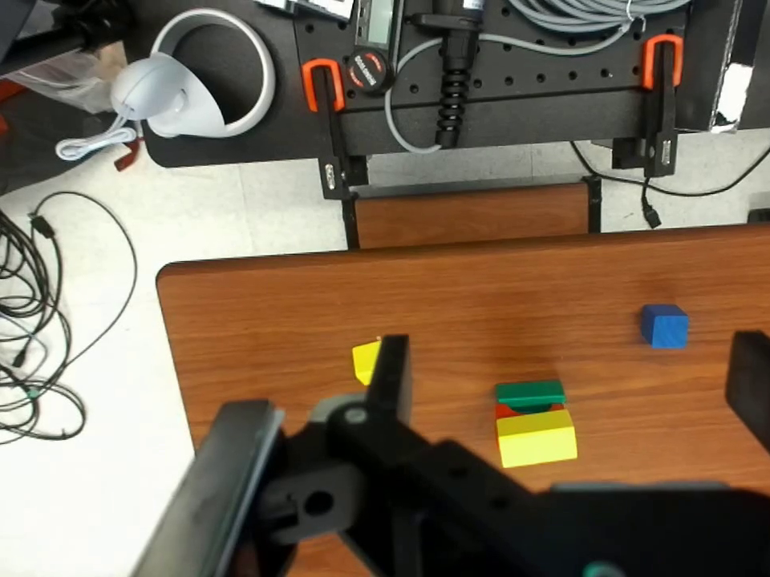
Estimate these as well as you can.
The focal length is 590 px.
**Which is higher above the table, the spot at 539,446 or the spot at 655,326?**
The spot at 539,446.

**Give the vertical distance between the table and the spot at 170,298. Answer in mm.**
Roughly 0 mm.

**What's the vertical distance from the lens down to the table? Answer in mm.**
Roughly 497 mm.

